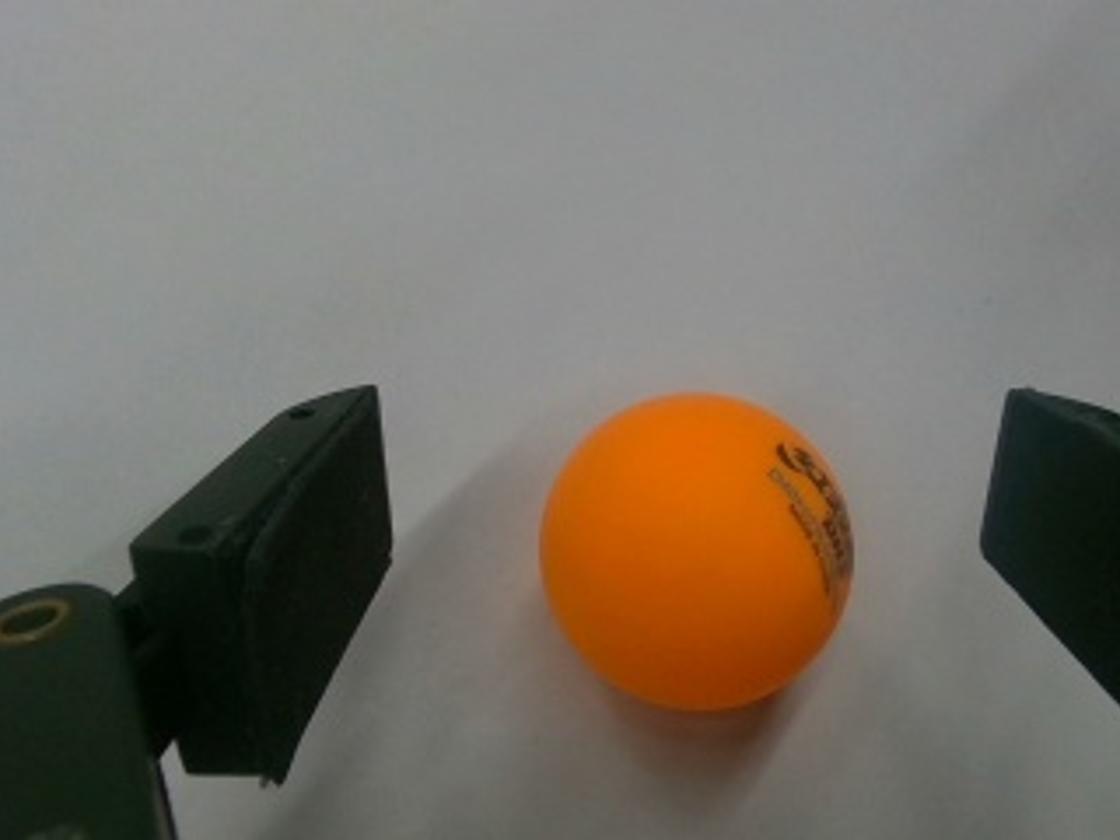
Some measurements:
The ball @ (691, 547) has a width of 0.037 m.
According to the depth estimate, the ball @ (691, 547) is 0.085 m from the camera.
